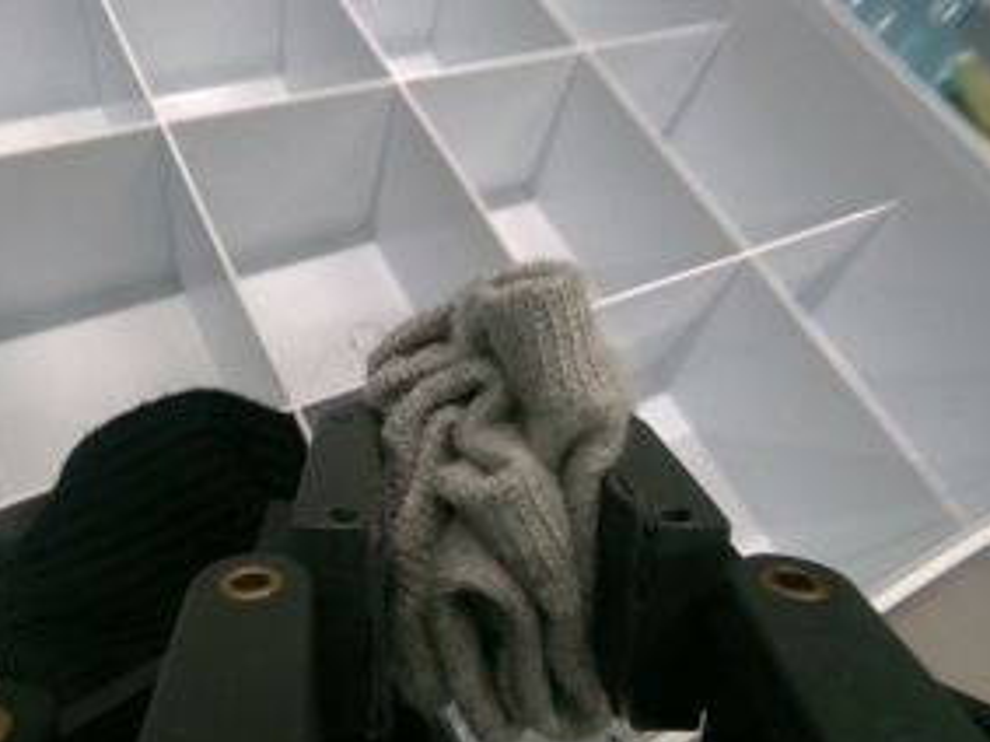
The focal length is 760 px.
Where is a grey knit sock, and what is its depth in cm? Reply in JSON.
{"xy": [501, 393], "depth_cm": 9.2}
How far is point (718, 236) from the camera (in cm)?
19.4
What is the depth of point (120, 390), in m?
0.20
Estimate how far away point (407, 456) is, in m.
0.09
